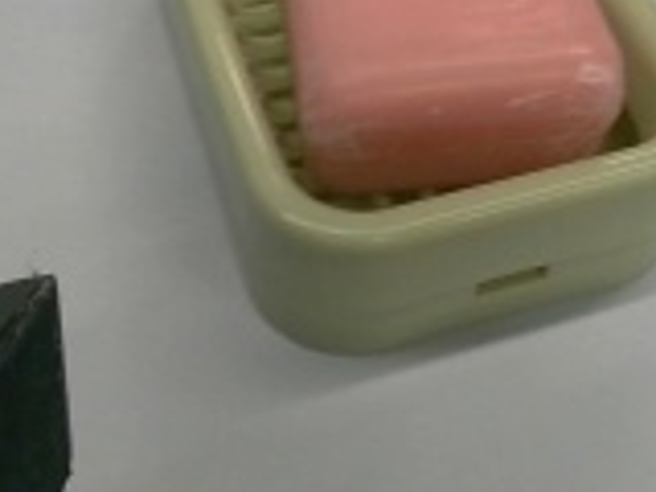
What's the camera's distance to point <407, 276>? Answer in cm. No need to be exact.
15
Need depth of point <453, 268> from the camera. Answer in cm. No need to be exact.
15
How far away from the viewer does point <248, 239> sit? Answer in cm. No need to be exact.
15
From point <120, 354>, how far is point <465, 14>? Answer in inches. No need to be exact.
3
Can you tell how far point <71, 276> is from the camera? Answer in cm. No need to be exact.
17
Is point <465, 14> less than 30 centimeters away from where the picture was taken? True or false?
true
